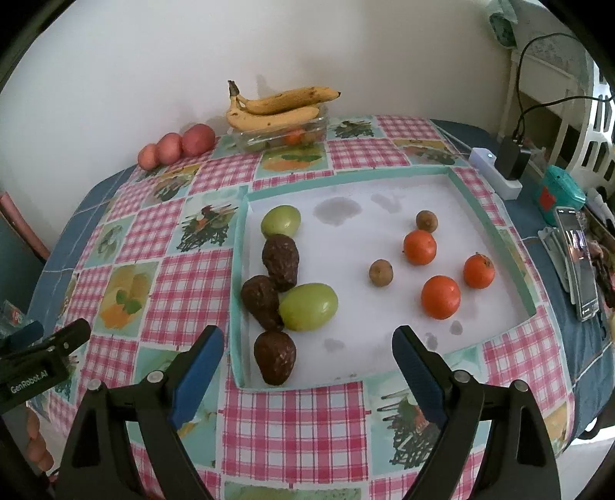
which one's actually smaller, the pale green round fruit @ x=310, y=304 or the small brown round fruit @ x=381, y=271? small brown round fruit
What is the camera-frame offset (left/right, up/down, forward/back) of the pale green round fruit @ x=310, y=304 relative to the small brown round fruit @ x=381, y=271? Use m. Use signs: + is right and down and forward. (-0.065, +0.026, -0.022)
